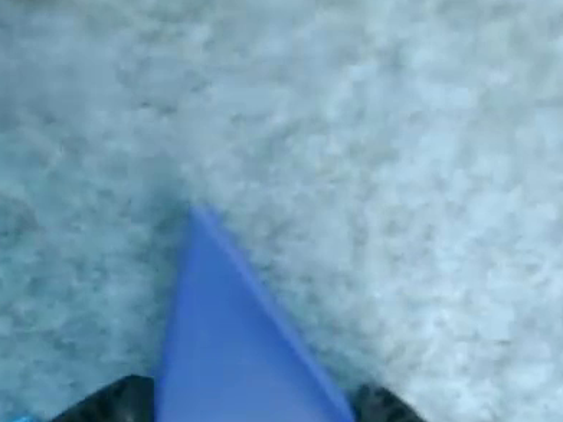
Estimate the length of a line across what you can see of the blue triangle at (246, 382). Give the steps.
Physical size ≈ 3.3 cm
Edge pixels: (157, 370), (345, 397)
Size in pixels = sqrt((345 - 157)^2 + (397 - 370)^2) = 190 px
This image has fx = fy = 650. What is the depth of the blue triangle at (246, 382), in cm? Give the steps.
Distance from the camera = focal length * physical size / size in pixels = 650 * 3.3 / 190 = 11.3 cm
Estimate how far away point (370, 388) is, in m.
0.12
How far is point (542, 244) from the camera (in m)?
0.10
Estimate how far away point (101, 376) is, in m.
0.12
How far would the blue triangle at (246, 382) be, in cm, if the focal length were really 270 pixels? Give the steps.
Distance from the camera = focal length * physical size / size in pixels = 270 * 3.3 / 190 = 4.7 cm
